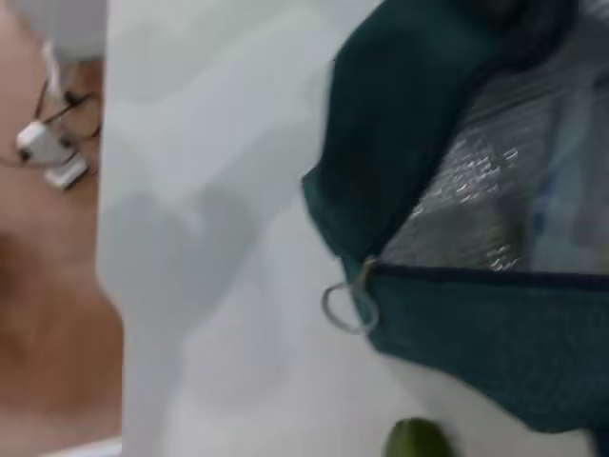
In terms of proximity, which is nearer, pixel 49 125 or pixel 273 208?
pixel 273 208

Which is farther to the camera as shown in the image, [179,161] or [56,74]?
[56,74]

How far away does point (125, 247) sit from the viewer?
465 millimetres

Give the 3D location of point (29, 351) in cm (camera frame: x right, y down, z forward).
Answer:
(-70.1, 30.3, 145.2)

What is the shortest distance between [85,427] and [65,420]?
5.5 centimetres

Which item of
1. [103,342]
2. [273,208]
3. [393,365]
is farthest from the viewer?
[103,342]

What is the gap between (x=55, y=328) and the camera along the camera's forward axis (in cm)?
147.4

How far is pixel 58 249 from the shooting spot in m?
1.585

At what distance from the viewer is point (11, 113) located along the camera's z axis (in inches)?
67.96

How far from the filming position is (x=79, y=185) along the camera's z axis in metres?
1.685

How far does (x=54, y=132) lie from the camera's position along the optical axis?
166.3cm

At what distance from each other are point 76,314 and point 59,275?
0.132 m

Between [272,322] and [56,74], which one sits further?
[56,74]

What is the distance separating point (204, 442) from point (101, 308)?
3.963 ft

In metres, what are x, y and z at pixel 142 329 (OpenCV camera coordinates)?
(-0.124, 0.073, 0.425)

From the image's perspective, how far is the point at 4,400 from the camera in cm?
140.0

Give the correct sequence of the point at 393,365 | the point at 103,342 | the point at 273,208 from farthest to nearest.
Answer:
the point at 103,342 → the point at 273,208 → the point at 393,365

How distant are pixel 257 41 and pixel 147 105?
12.5 cm

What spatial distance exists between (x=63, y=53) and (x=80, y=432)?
0.965 meters

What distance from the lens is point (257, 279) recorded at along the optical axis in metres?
0.425

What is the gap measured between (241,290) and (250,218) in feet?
0.218

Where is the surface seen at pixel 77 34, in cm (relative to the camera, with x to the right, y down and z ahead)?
(-60.2, -50.5, 150.2)

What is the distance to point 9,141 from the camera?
1.668 meters
